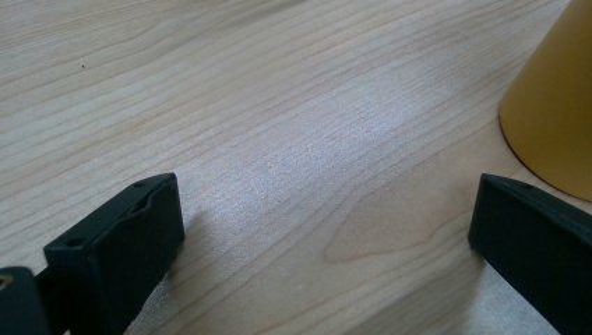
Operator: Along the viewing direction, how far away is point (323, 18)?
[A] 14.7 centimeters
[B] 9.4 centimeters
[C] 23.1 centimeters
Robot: [A] 14.7 centimeters
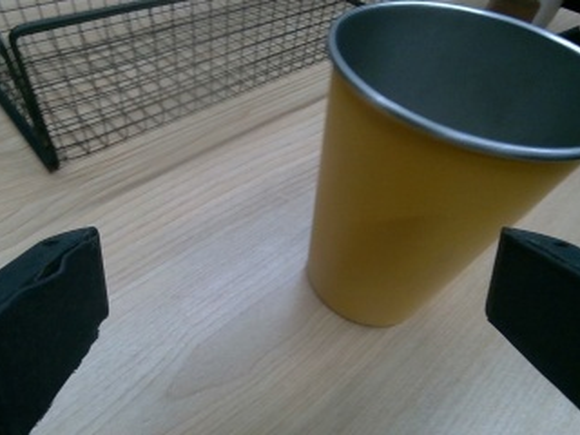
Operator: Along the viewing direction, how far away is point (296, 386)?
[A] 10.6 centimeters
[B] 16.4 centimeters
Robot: [B] 16.4 centimeters
